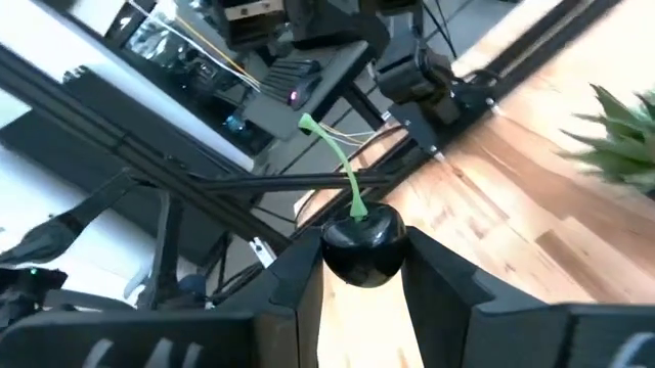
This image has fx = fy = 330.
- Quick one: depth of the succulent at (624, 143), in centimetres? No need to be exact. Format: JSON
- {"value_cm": 25}
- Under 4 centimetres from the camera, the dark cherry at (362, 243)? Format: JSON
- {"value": false}
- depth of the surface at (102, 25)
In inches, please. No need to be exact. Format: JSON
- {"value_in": 110}
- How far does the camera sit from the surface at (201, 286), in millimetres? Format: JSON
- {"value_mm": 668}
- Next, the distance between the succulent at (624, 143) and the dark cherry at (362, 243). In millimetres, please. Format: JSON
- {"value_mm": 267}
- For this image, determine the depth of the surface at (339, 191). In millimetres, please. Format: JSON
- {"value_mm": 633}
